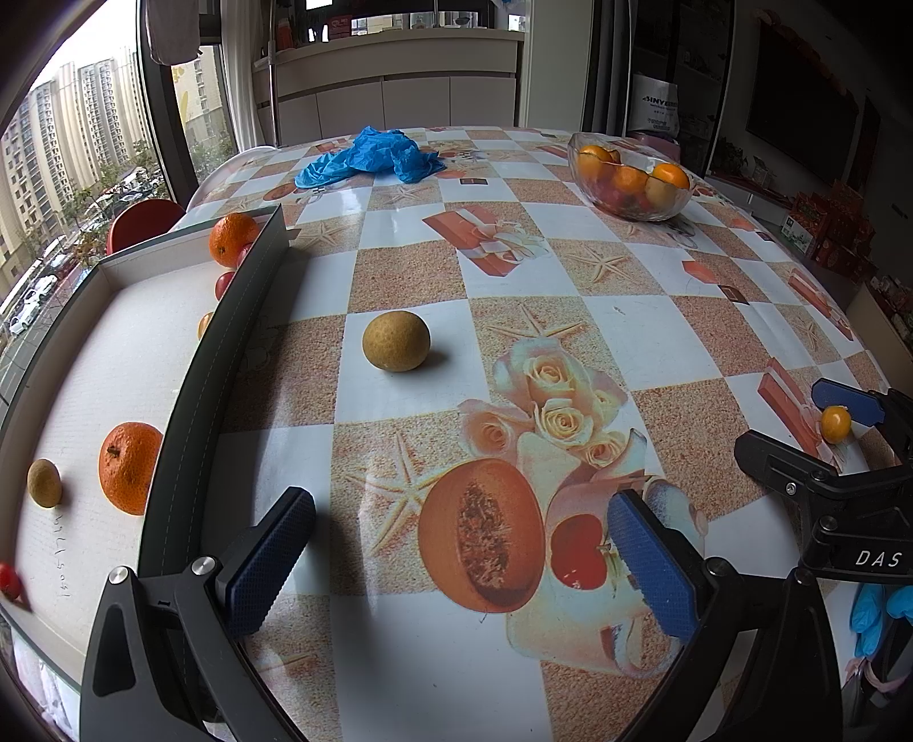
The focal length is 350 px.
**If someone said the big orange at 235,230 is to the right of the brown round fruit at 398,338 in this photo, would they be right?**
no

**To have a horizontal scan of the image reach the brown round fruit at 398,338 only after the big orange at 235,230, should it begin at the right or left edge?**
left

